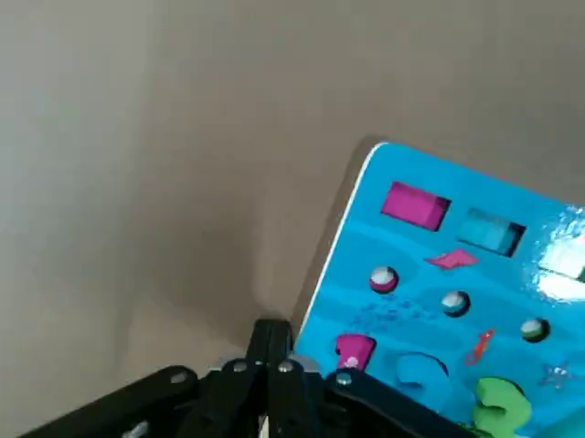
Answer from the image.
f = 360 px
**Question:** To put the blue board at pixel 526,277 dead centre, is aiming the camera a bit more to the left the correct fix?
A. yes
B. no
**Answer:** B

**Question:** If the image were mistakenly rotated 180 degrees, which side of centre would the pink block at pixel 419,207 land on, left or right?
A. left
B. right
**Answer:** A

